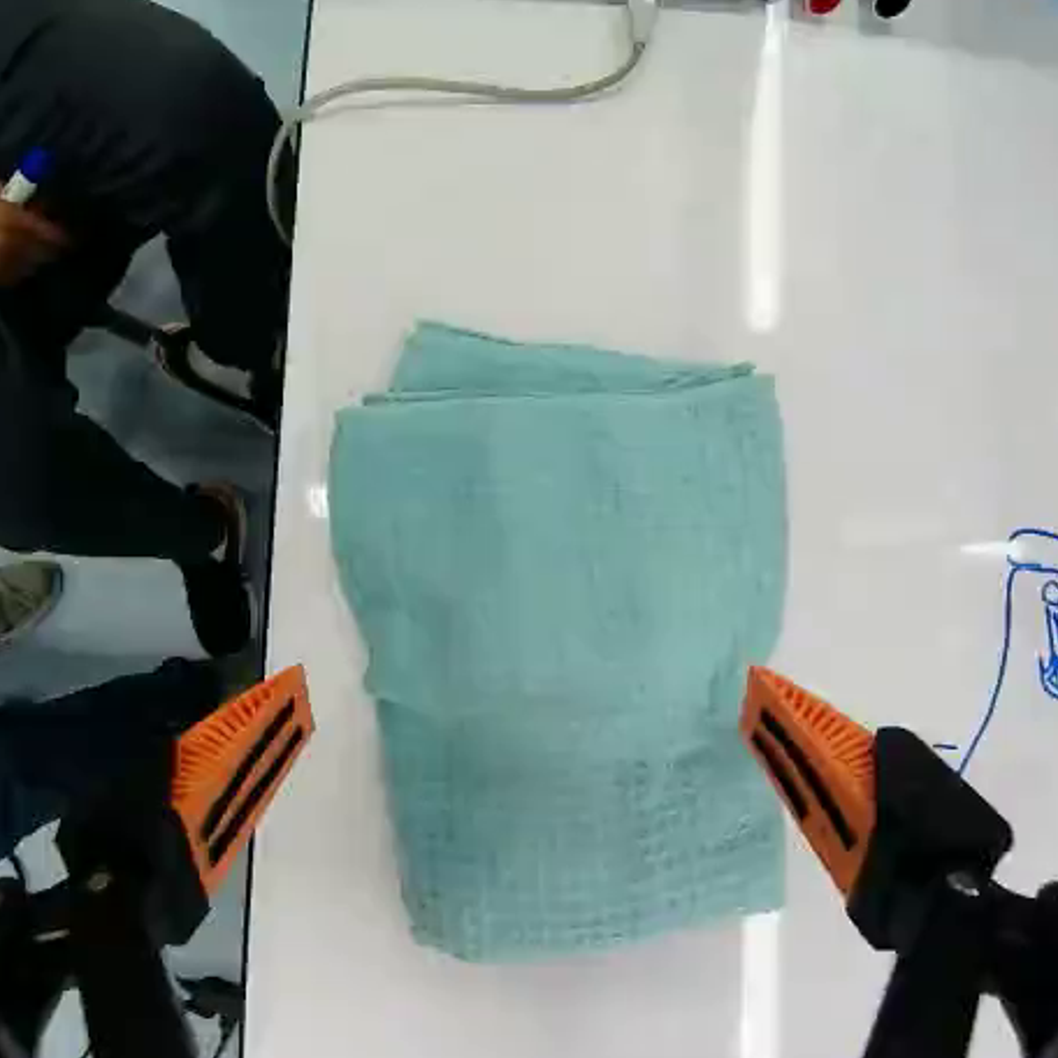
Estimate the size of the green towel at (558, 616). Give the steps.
Physical span ≈ 24.5 cm
Opposite edges: (558, 346), (558, 952)
Span in the image = 952 - 346 = 606 px
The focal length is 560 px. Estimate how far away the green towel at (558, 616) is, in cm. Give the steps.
Distance = focal length · physical span / span in the image = 560 · 24.5 / 606 = 22.6 cm
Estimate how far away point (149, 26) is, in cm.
40.7
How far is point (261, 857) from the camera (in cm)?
22.3
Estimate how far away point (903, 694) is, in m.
0.245
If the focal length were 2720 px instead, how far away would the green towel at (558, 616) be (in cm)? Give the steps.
Distance = focal length · physical span / span in the image = 2720 · 24.5 / 606 = 110.0 cm
